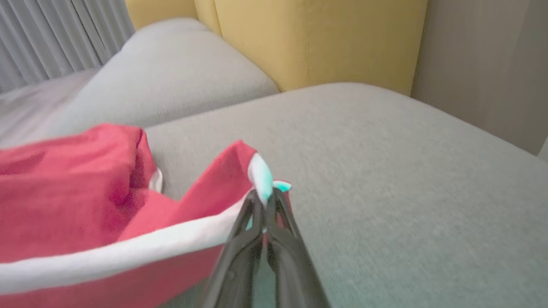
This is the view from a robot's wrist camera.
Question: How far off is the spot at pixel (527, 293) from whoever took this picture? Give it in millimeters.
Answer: 140 millimeters

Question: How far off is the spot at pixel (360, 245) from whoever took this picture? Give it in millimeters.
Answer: 172 millimeters

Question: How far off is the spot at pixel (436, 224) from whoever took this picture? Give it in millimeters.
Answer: 181 millimeters

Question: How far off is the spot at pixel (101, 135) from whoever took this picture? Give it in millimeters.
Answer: 243 millimeters

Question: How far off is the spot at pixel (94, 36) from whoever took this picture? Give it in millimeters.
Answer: 2921 millimeters

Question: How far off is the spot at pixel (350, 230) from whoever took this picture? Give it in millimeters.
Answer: 183 millimeters

